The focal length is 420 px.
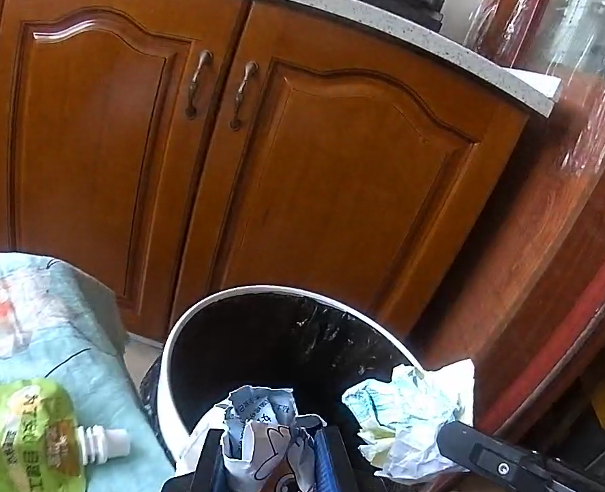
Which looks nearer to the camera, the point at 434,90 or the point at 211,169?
the point at 434,90

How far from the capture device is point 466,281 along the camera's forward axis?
80.5 cm

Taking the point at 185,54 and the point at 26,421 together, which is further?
the point at 185,54

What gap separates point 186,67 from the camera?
59.3 centimetres

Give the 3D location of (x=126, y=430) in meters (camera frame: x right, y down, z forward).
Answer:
(-0.098, 0.100, 0.204)

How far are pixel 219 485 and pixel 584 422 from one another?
1.278 m

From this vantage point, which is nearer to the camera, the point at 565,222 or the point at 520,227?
the point at 565,222

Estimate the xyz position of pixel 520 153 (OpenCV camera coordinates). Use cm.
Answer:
(42.0, -19.7, 73.4)

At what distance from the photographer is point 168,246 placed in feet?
2.421

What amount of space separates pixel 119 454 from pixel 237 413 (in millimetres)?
123

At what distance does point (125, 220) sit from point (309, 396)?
0.520m

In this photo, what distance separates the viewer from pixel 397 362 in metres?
0.326

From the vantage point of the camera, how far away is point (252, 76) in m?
0.599

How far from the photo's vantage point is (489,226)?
30.70 inches

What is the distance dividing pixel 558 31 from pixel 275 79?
2.054ft

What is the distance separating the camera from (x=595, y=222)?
1.701ft

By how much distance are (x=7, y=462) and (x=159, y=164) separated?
58.2 centimetres

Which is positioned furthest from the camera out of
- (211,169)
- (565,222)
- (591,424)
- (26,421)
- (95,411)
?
(591,424)

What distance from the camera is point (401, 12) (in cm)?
71.6

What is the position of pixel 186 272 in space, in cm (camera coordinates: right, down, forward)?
(-21.4, 4.6, 76.2)

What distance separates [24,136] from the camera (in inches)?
25.52

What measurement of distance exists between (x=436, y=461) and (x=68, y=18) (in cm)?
76.5

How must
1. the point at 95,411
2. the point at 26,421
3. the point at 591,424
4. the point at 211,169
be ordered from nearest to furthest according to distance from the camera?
the point at 26,421, the point at 95,411, the point at 211,169, the point at 591,424
